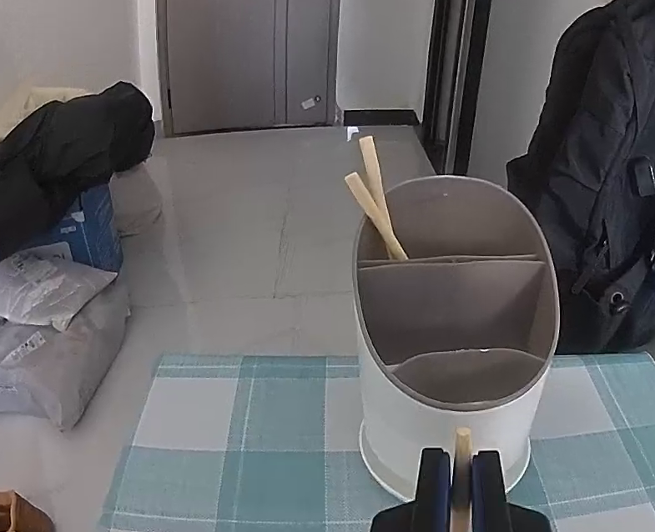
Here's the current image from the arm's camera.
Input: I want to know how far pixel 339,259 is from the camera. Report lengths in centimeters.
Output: 139.4
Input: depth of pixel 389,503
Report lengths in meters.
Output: 0.304
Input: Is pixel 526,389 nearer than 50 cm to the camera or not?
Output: yes
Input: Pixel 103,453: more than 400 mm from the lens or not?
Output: yes
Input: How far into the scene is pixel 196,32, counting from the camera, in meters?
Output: 2.235
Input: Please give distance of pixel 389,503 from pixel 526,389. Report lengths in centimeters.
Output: 12.9
